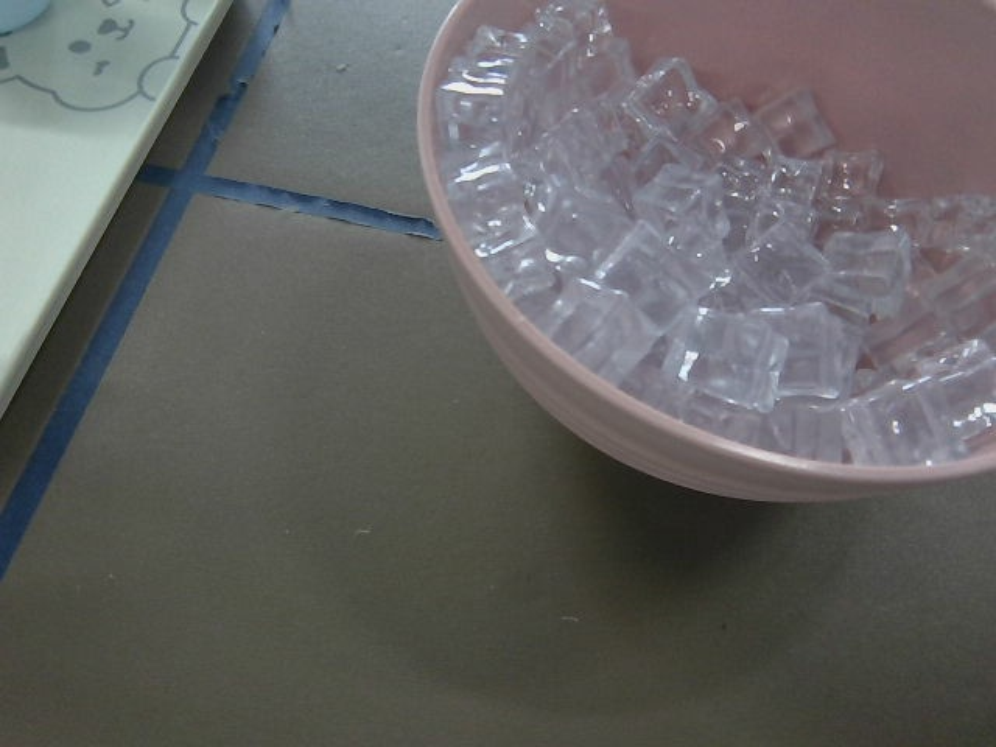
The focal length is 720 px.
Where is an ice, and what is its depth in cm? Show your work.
Pixel: (794, 120)
Edges: (780, 98), (809, 156)
Size in the image = √((809 − 780)² + (156 − 98)²) = 65 px
True size ≈ 2.4 cm
Distance = focal length × true size / size in the image = 720 × 2.4 / 65 = 26.6 cm
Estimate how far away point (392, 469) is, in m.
0.25
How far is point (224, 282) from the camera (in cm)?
27.5
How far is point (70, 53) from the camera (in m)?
0.32
